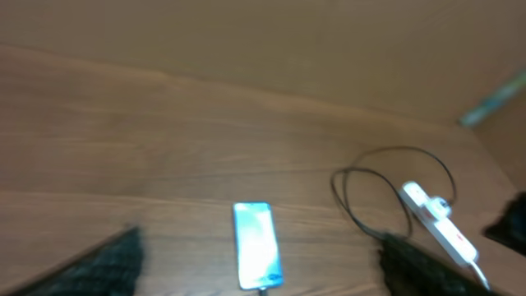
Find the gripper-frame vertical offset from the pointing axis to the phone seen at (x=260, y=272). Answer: 0.326 meters down
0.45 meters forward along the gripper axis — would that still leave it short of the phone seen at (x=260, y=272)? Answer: no
